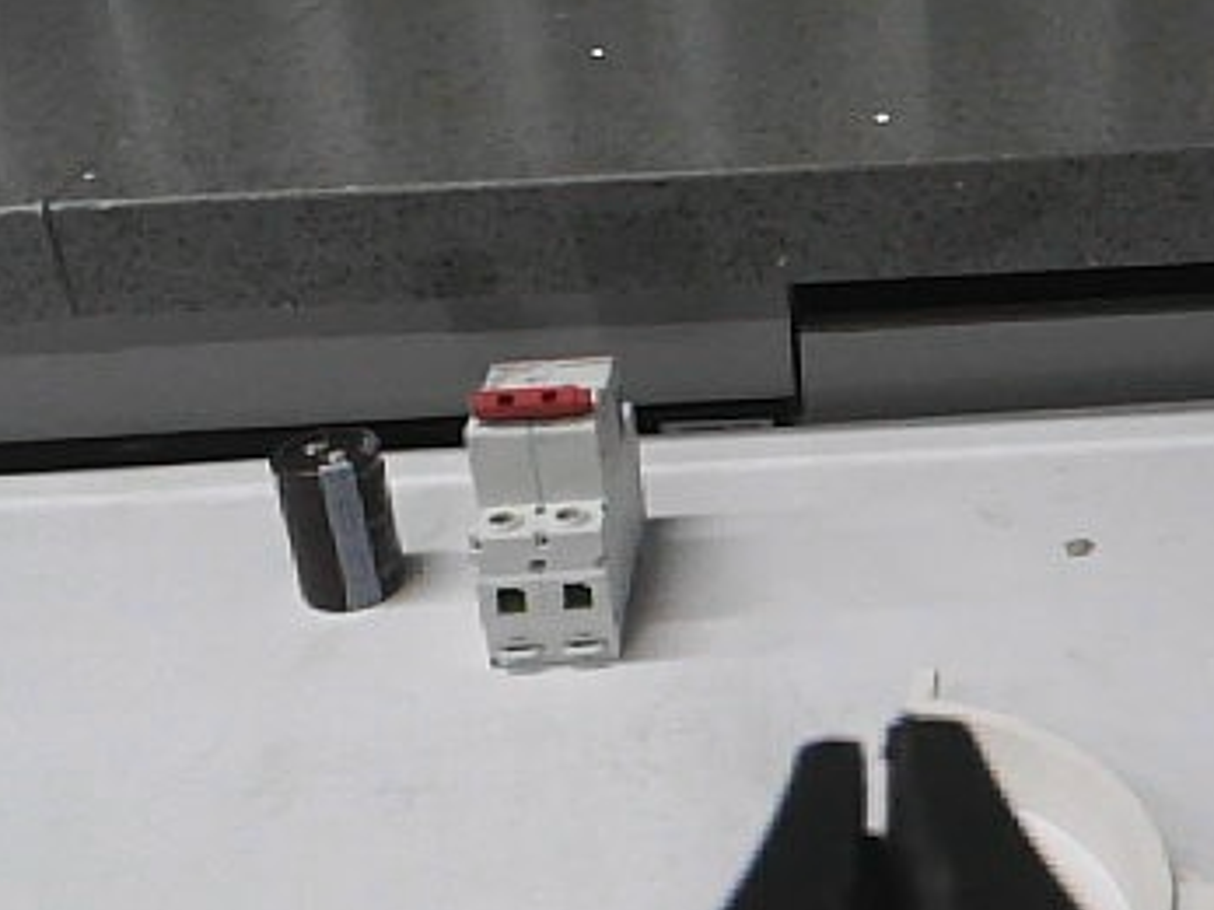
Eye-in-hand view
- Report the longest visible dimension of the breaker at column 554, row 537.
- Approx. 0.080 metres.
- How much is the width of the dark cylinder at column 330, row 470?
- Approx. 0.028 metres.
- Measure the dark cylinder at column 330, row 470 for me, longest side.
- Approx. 0.051 metres.
